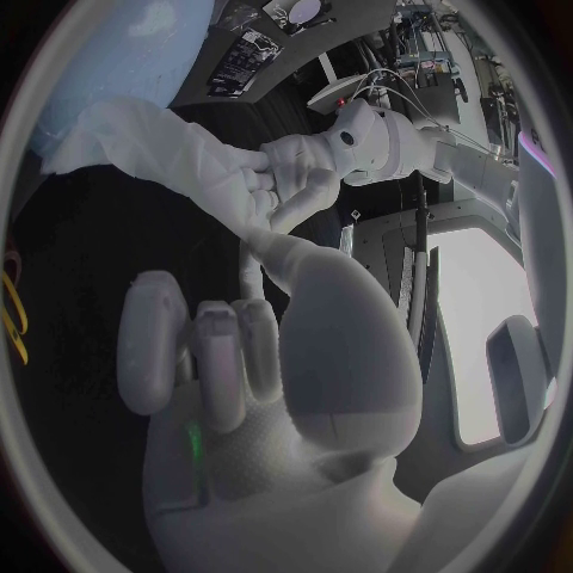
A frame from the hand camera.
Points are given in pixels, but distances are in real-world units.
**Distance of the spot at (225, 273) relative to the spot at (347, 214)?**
106.8 inches

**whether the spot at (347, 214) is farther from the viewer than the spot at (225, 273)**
yes

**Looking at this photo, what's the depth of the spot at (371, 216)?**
102.7 inches

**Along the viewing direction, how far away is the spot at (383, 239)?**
83.9 inches

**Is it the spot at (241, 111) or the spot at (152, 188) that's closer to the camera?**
the spot at (152, 188)

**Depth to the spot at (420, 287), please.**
16.2 inches

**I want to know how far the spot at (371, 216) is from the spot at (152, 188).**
123.9 inches

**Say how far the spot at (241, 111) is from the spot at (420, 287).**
50.9 inches

